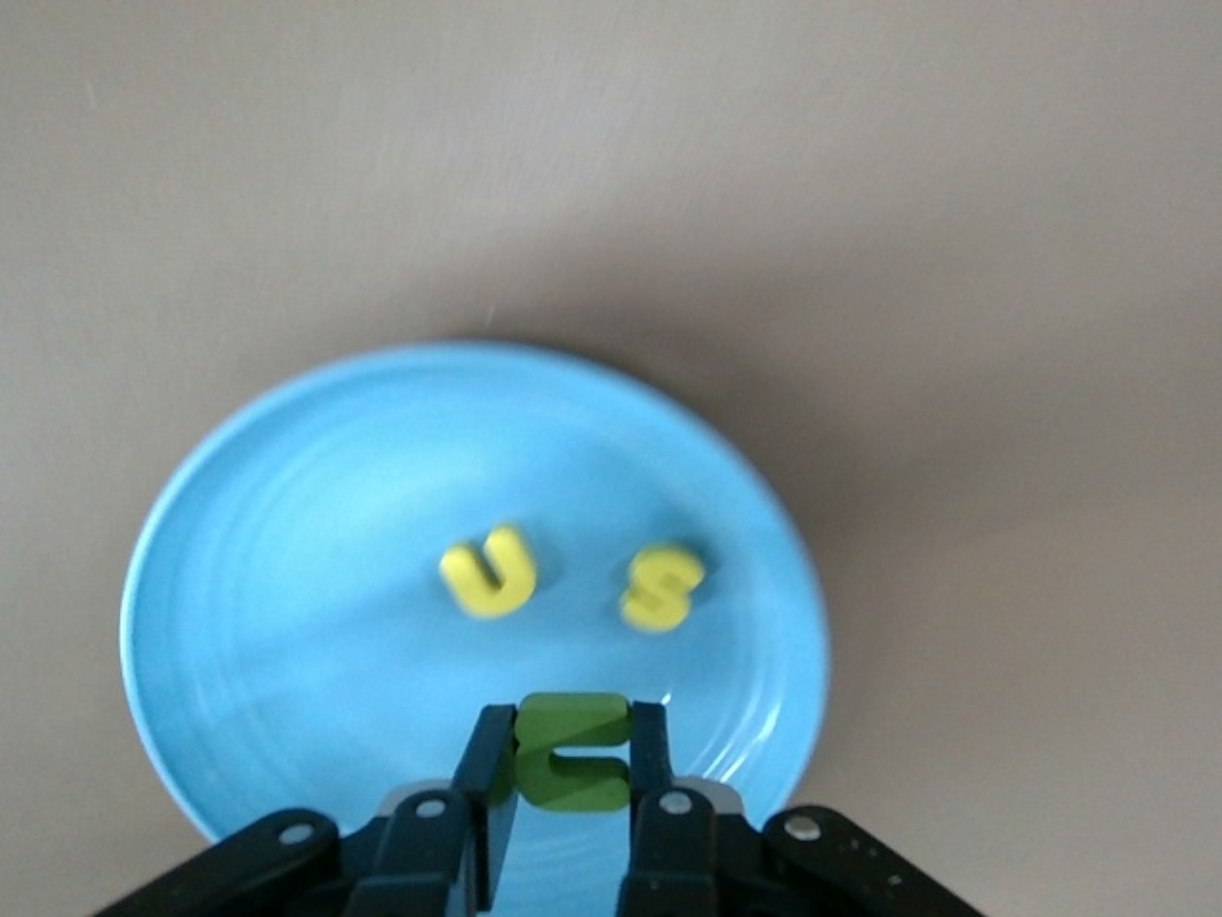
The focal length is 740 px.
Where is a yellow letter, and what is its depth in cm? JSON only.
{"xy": [493, 587], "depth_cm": 21.5}
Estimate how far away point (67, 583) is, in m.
0.22
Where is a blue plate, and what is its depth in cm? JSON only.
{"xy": [308, 667], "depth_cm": 22.4}
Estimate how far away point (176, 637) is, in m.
0.21
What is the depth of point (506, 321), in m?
0.20
